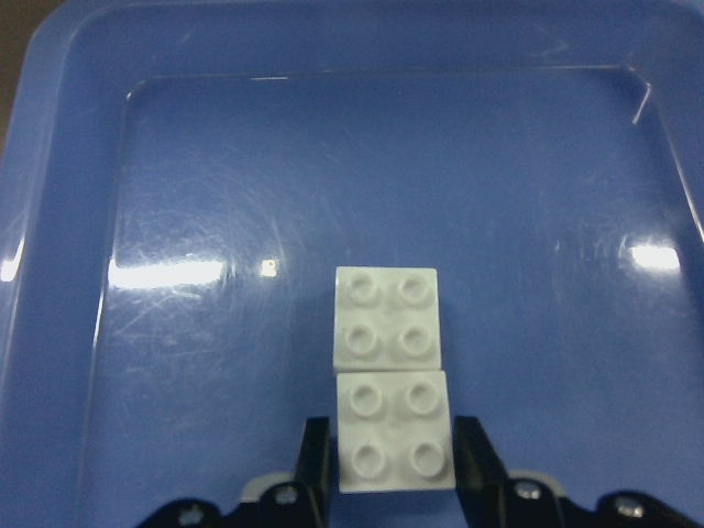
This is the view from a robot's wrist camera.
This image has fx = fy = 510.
Tell me how far into the scene the block at (394,437) sits, measured from the camera. Answer in millimeters. A rough figure will do.

141

I want to point straight at the block at (394,437). In my camera view, up or down?

up

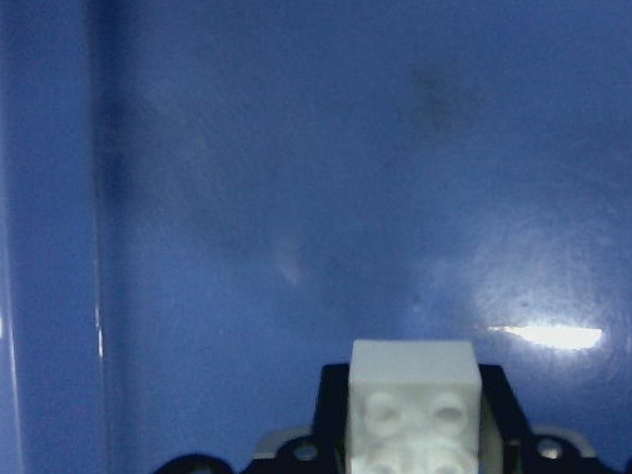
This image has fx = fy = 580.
Tell me how far into the scene the block sits, measured from the camera. Answer in millimeters. A rough figure will do.

135

I want to point straight at the block. In my camera view, up or down?

up

